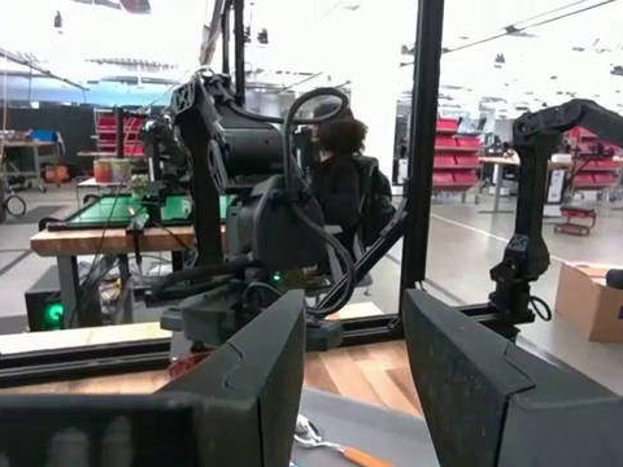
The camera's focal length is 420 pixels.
What's the depth of the spot at pixel (556, 86) in this frame? (Unit: m)
Answer:
5.38 m.
Of the spot at pixel (483, 275) and the spot at pixel (201, 158), which has the smaller depth?
Answer:
The spot at pixel (201, 158) is closest.
Report the depth value at the spot at pixel (587, 324). (Unit: m)
Answer:
2.72 m, roughly.
distance camera the spot at pixel (549, 44)
(Unit: m)
Answer:
Approximately 5.25 m.
What's the distance to the spot at pixel (436, 376) from the camera position? (Unit: m)
Answer:
Approximately 0.08 m.
Distance between the spot at pixel (436, 376) and the spot at pixel (201, 158) please
(Unit: m)
Answer:
Around 0.59 m, point to point.
The spot at pixel (110, 160): more than 5 m from the lens or not?
Answer:
No.
